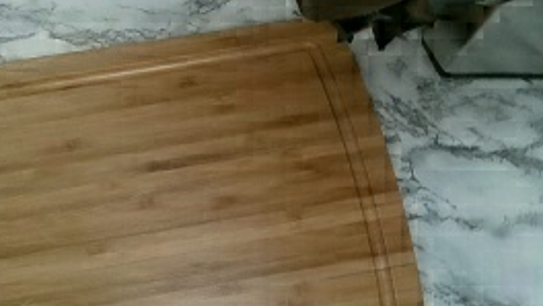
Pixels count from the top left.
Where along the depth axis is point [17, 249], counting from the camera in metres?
0.375 meters

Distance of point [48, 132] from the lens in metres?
0.392 meters

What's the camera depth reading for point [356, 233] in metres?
0.385 meters

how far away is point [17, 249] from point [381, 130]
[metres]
0.233 meters

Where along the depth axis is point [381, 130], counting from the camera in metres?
0.402 meters

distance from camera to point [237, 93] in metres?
0.403 meters

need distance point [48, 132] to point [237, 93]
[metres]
0.121 meters

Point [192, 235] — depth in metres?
0.381 meters

